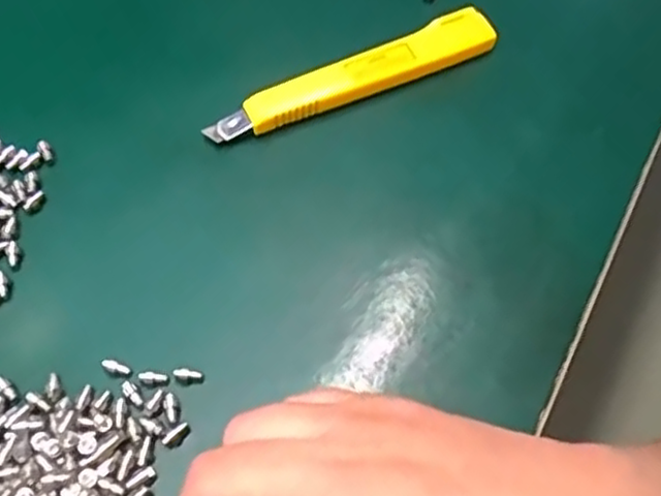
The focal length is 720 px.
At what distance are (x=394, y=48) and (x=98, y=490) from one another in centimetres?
21.1

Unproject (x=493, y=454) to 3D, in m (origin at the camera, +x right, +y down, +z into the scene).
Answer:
(0.046, 0.058, 0.204)

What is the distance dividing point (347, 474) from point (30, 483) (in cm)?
10.7

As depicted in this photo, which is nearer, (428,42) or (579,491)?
(579,491)

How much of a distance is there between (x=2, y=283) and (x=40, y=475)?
0.080 metres

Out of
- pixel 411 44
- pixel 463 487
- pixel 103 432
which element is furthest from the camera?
pixel 411 44

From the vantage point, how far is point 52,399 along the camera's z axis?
0.812 feet

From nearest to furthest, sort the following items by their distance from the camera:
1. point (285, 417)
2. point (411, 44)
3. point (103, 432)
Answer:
point (285, 417) < point (103, 432) < point (411, 44)

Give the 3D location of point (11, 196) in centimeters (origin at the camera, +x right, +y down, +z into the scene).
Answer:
(-12.8, -2.1, 28.7)

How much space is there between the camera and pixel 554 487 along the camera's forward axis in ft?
0.661

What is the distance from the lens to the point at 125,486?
0.233m

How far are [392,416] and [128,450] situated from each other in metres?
0.092

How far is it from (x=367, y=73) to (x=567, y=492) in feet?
0.600

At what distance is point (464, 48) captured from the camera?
12.58 inches

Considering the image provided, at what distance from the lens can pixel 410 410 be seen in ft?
0.704

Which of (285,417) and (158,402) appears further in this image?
(158,402)

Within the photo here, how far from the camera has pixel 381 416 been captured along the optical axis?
209 millimetres

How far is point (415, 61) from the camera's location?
31.4 cm

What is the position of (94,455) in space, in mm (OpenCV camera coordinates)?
(-78, 68, 234)

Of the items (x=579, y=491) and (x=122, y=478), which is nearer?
(x=579, y=491)

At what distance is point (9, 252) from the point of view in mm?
275

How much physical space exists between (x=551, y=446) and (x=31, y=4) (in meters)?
0.503

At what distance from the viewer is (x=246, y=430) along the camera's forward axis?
214 millimetres
